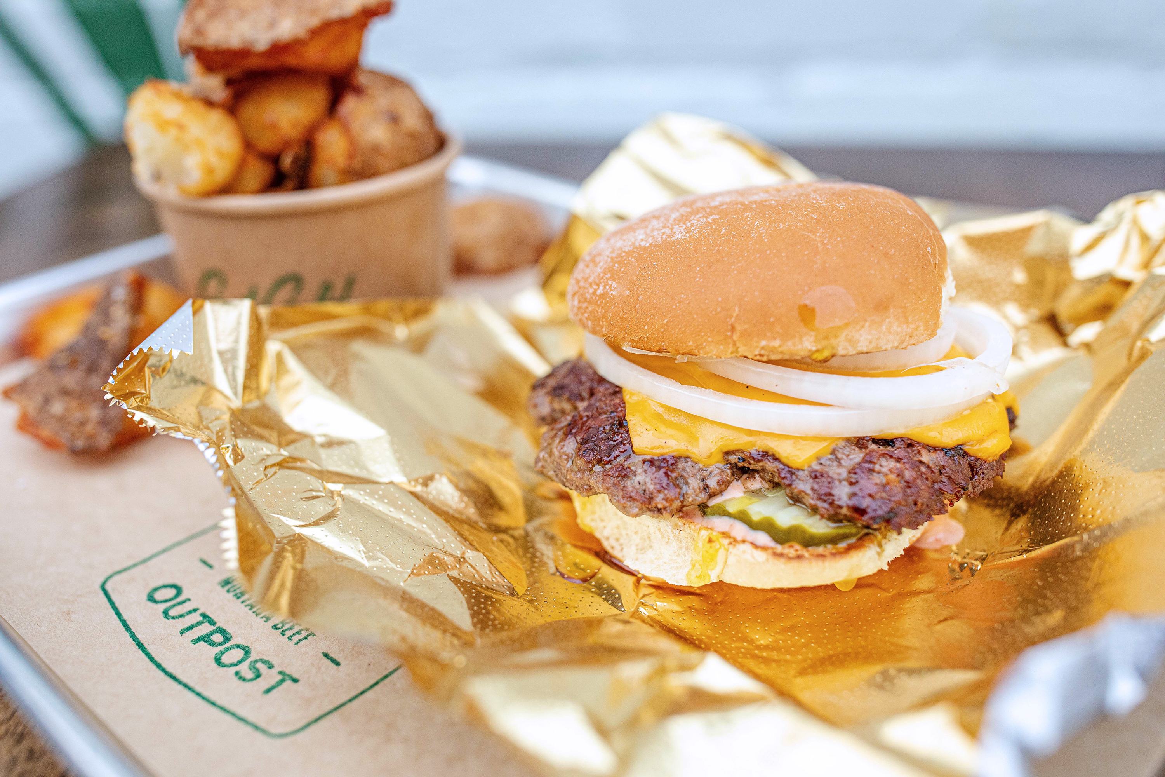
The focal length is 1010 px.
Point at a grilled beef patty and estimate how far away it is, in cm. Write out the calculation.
Position in the image: (686, 481)
Endpoints: (543, 436), (983, 488)
Size in pixels = √((983 - 543)² + (488 - 436)²) = 443 px
True size ≈ 11.2 cm
Distance from the camera = focal length × true size / size in pixels = 1010 × 11.2 / 443 = 25.5 cm
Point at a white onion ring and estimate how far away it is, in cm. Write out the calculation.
Position in the image: (758, 406)
Endpoints: (591, 365), (975, 403)
Size in pixels = √((975 - 591)² + (403 - 365)²) = 386 px
True size ≈ 9.7 cm
Distance from the camera = focal length × true size / size in pixels = 1010 × 9.7 / 386 = 25.4 cm
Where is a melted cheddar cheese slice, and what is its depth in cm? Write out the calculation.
Position in the image: (792, 450)
Endpoints: (628, 415), (1009, 432)
Size in pixels = √((1009 - 628)² + (432 - 415)²) = 381 px
True size ≈ 9.8 cm
Distance from the camera = focal length × true size / size in pixels = 1010 × 9.8 / 381 = 26.0 cm
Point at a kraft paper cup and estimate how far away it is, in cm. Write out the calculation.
Position in the image: (316, 238)
Endpoints: (174, 249), (446, 229)
Size in pixels = √((446 - 174)² + (249 - 229)²) = 273 px
True size ≈ 9.7 cm
Distance from the camera = focal length × true size / size in pixels = 1010 × 9.7 / 273 = 35.9 cm
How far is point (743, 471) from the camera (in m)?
0.260
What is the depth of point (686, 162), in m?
0.404
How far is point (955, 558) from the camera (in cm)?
27.2
